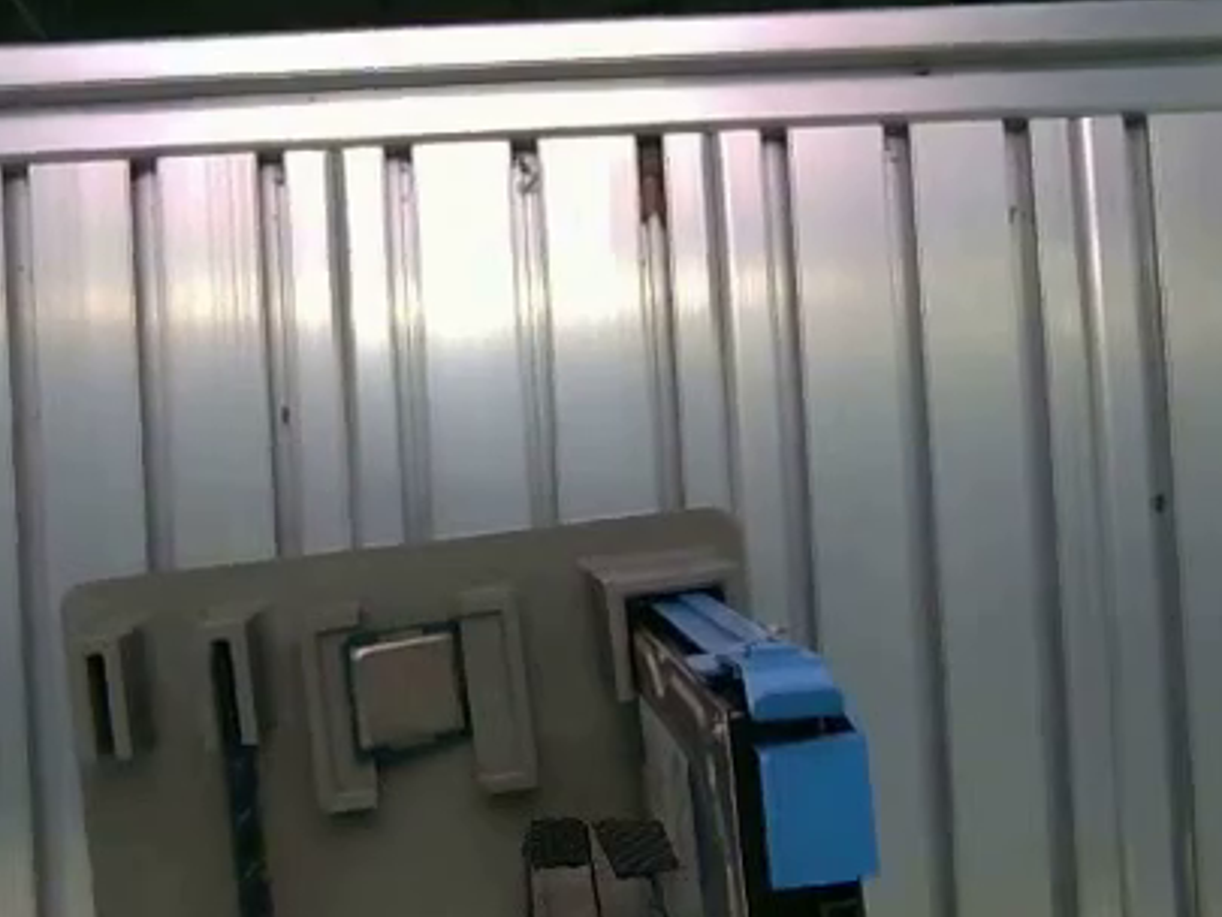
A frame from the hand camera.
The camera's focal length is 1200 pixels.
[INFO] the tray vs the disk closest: disk
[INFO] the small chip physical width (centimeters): 3
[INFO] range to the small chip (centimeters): 36
